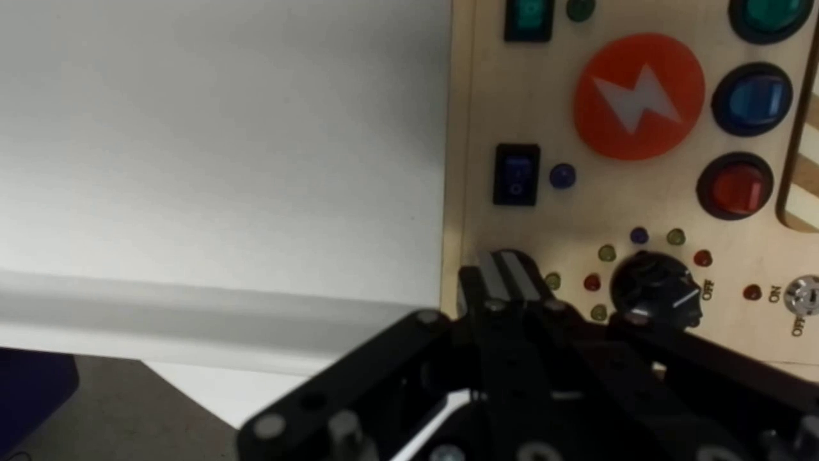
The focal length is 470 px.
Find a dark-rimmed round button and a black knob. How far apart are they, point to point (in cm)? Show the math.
Dark-rimmed round button: pixel (752, 100), depth ≈ 14.6 cm
Black knob: pixel (655, 290), depth ≈ 16.0 cm
Gap across the image ≈ 6.5 cm
Depth gap = 16.0 - 14.6 = 1.4 cm
Total distance = √(gap across the image² + depth gap²) = √(6.5² + 1.4²) = 6.6 cm
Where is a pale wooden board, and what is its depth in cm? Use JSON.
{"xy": [629, 194], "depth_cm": 16.2}
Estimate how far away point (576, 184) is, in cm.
16.3
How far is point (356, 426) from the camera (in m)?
0.086
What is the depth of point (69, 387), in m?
1.020
